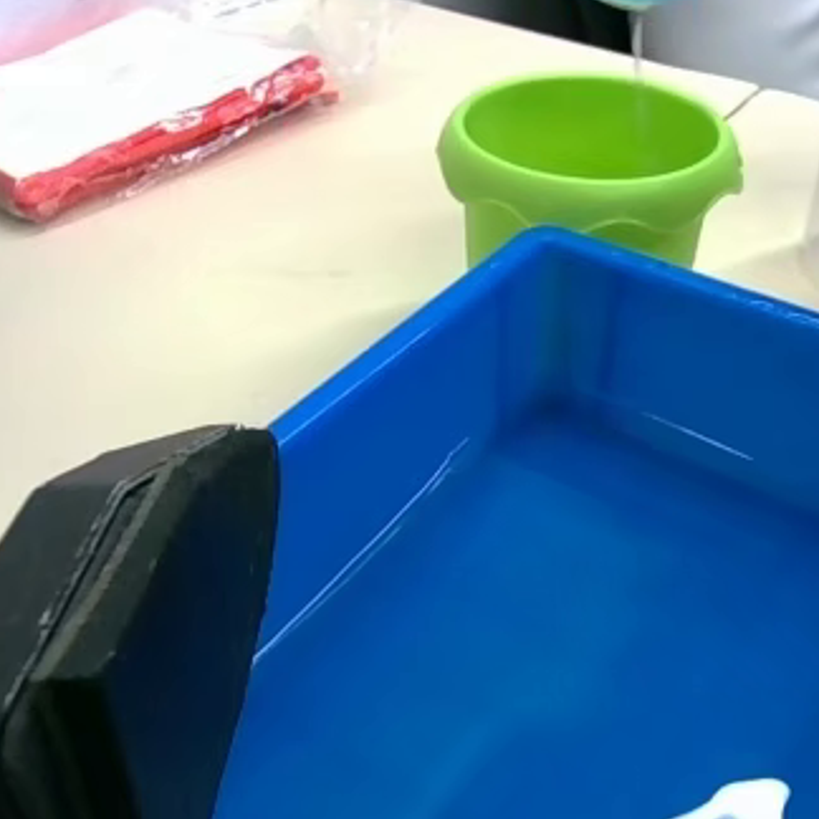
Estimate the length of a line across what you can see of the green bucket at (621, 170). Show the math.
True span ≈ 10.1 cm
Edge pixels: (443, 170), (741, 170)
Apparent span = 741 − 443 = 298 px
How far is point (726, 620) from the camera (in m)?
0.291
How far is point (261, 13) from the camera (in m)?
0.683
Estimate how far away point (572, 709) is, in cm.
26.6
